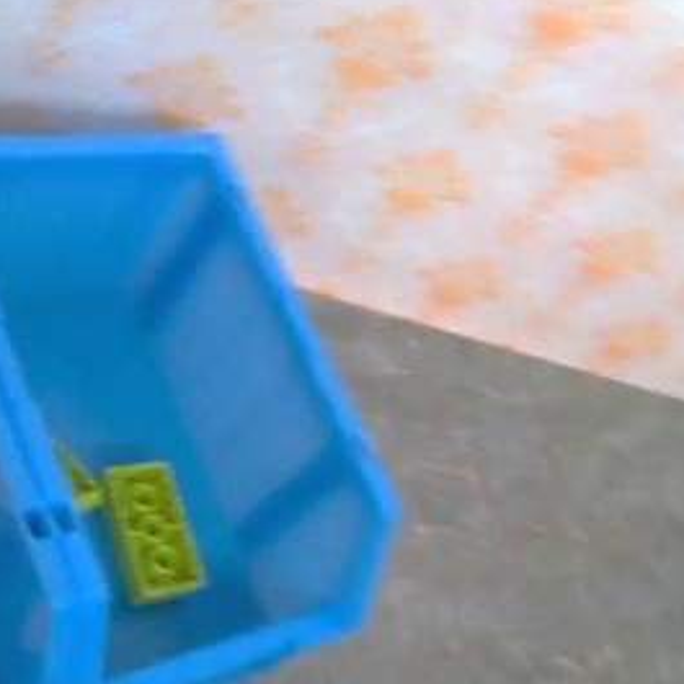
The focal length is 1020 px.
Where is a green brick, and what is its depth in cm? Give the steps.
Pixel: (153, 543)
Edge pixels: (114, 542), (185, 519)
Size in the image = √((185 - 114)² + (542 - 519)²) = 75 px
Real size ≈ 3.7 cm
Distance from the camera = focal length · real size / size in the image = 1020 · 3.7 / 75 = 50.3 cm
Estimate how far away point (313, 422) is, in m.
0.455
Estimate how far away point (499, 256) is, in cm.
62.0
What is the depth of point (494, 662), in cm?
56.6
